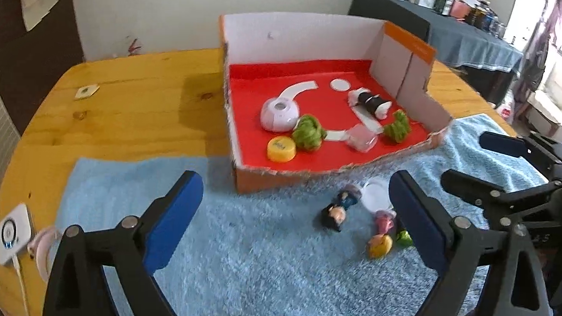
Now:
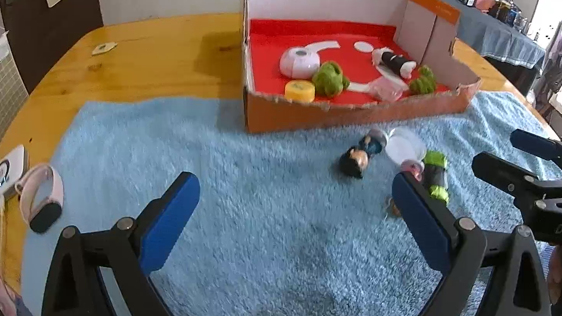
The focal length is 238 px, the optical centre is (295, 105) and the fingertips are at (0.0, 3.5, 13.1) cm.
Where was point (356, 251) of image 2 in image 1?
[338, 291]
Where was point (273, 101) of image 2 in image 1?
[259, 174]
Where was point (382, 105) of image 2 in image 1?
[357, 166]
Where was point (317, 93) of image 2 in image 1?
[298, 148]
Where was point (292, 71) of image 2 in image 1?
[273, 125]
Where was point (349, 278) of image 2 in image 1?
[334, 311]
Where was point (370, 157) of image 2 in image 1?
[348, 209]
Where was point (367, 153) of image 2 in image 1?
[344, 207]
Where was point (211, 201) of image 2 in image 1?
[215, 259]
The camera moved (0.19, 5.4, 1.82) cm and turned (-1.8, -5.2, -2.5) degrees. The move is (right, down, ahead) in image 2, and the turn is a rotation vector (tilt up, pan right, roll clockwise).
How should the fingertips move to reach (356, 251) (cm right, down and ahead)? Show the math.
Same point in image 1: (338, 291)
Lens distortion: too large to triangulate
Depth ≈ 13.7 cm
Right of the camera ≈ 4.2 cm
Down from the camera ≈ 10.0 cm
From the fingertips = (right, down, depth) - fingertips = (4.2, 10.0, 13.7) - (0.0, 3.5, 13.1) = (4.2, 6.5, 0.6) cm
Between the fingers? no
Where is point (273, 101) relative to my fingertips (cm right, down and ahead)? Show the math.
Same point in image 1: (259, 174)
Lens distortion: small
With the camera's turn undone = (259, 174) rotated by (1.8, 5.2, 2.5) degrees = (278, 164)
Disparity in y = 164 - 101 = 63 px
Pixels from centre = 164 - 105 = 59 px
Depth = (focal length * move down - pixels from centre * move ahead) / disparity = (238 * 5.4 - 59 * 1.82) / 63 = (1285.2 - 107.38) / 63 = 1177.82 / 63 = 18.7 cm
Right of the camera = (x - centre x) * depth / focal length = (273 - 295) * 18.7 / 238 = -1.7 cm
Down from the camera = (y - centre y) * depth / focal length = (101 - 105) * 18.7 / 238 = -0.3 cm
From the fingertips = (right, down, depth) - fingertips = (-1.7, -0.3, 18.7) - (0.0, 3.5, 13.1) = (-1.7, -3.8, 5.6) cm
Between the fingers? no
